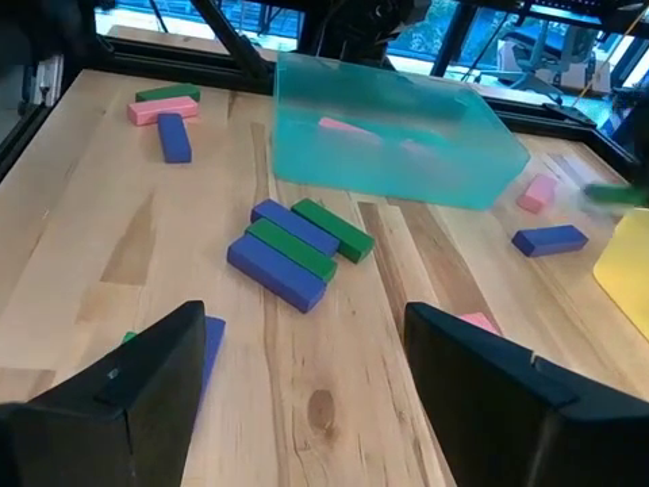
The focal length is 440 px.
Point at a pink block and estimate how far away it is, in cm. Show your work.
Pixel: (145, 110)
Endpoints: (129, 115), (197, 105)
Size in pixels = √((197 - 129)² + (115 - 105)²) = 69 px
Actual size ≈ 7.7 cm
Distance = focal length × actual size / size in pixels = 440 × 7.7 / 69 = 49.1 cm
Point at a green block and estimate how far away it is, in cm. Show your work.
Pixel: (354, 241)
Endpoints: (292, 206), (368, 253)
Size in pixels = √((368 - 292)² + (253 - 206)²) = 89 px
Actual size ≈ 7.7 cm
Distance = focal length × actual size / size in pixels = 440 × 7.7 / 89 = 38.1 cm
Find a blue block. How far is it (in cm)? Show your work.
Pixel: (283, 276)
Endpoints: (234, 243), (318, 300)
Size in pixels = √((318 - 234)² + (300 - 243)²) = 102 px
Actual size ≈ 7.6 cm
Distance = focal length × actual size / size in pixels = 440 × 7.6 / 102 = 32.8 cm
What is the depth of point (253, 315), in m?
0.305
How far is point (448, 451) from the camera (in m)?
0.087
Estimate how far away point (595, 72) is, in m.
3.130
